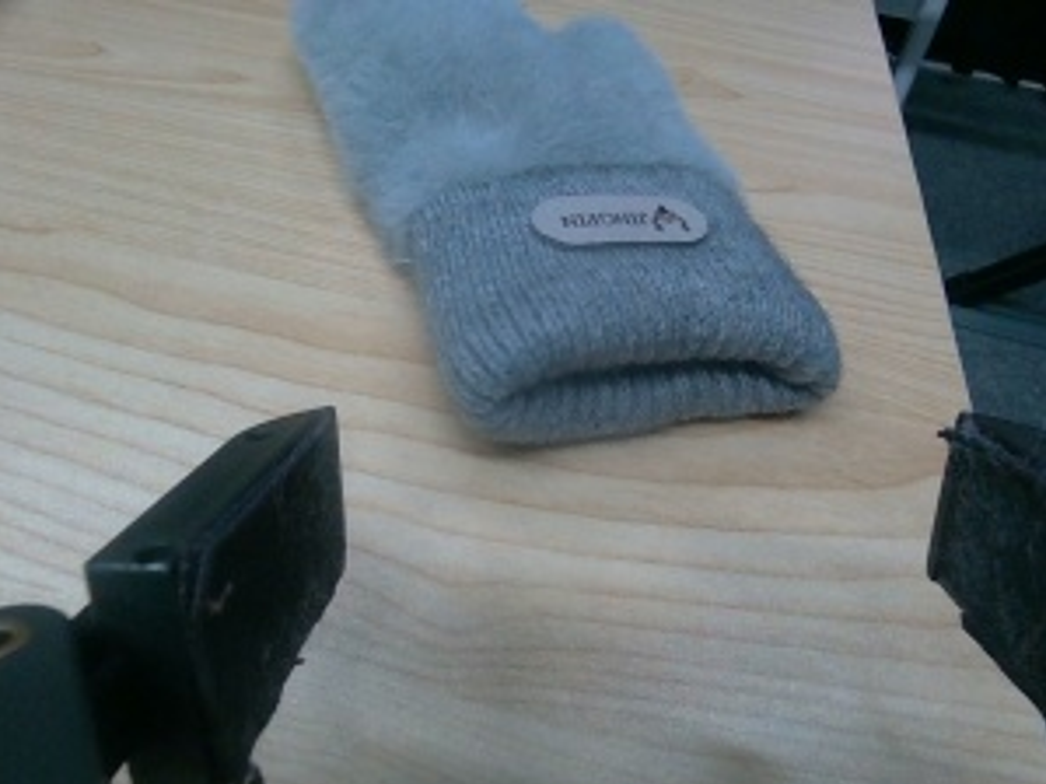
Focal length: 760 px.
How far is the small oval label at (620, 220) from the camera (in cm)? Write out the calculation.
Real span ≈ 3.7 cm
Edges: (533, 220), (704, 220)
Span in pixels = 704 − 533 = 171 px
Depth = focal length × real span ÷ span in pixels = 760 × 3.7 ÷ 171 = 16.4 cm
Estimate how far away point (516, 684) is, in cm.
12.2
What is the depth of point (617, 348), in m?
0.139
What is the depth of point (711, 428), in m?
0.165
